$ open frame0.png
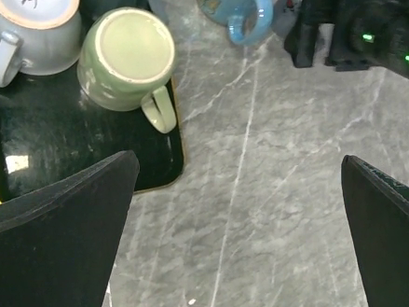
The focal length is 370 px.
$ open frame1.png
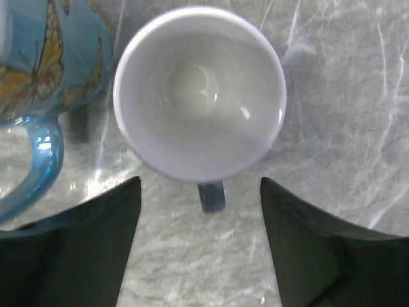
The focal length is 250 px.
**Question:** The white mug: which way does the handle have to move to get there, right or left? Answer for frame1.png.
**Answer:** right

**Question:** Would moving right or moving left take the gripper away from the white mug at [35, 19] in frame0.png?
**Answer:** right

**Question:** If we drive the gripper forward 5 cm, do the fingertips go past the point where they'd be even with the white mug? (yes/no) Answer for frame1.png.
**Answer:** no

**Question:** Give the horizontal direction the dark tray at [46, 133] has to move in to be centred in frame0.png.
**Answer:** right

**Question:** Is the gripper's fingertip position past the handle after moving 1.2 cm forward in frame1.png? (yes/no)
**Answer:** no

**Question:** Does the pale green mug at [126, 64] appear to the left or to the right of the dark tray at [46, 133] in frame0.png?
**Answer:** right

